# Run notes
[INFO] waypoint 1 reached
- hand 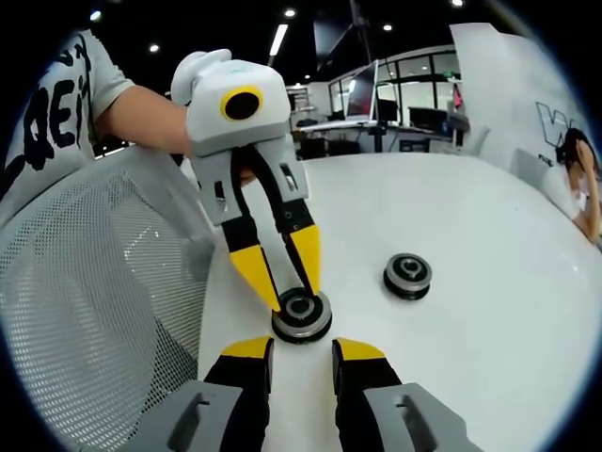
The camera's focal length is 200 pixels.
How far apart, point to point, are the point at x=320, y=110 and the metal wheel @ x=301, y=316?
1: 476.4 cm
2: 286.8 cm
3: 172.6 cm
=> 1
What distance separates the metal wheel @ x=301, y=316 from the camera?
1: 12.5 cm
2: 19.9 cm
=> 1
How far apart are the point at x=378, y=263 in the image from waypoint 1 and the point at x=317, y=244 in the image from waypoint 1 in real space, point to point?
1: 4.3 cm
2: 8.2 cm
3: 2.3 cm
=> 2
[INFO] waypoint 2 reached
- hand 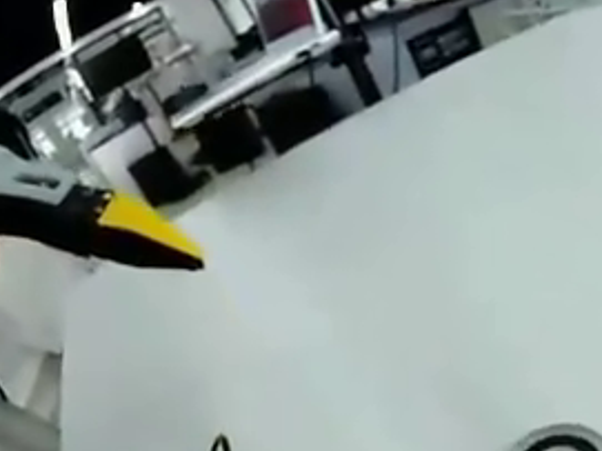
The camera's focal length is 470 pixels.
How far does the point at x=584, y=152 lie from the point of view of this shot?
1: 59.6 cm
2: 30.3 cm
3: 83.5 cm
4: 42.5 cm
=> 2
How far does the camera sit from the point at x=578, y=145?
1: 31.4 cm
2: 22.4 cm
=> 1
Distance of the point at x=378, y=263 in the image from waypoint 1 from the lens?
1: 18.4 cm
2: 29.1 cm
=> 1
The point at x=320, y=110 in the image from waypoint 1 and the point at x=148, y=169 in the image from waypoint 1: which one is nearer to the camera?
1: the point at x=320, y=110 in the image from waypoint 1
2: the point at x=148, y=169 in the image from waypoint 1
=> 2
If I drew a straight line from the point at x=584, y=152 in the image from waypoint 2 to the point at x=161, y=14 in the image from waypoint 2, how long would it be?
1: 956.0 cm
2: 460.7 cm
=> 2
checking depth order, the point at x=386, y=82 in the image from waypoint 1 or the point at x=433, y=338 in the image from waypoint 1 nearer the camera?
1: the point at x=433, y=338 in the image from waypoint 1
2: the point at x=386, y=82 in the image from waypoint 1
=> 1
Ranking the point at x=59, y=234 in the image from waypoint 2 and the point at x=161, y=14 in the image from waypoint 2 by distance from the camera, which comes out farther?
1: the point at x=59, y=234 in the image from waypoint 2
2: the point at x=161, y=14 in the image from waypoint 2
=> 2
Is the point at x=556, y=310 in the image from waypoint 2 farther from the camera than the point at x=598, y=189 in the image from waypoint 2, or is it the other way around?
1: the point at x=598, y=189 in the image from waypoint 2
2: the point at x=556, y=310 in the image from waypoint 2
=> 1
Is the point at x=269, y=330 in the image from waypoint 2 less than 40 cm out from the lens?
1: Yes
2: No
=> 1
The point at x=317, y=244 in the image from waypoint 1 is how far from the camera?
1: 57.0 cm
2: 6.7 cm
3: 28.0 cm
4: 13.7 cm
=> 4
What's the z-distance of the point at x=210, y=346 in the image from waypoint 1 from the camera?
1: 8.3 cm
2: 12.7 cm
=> 2
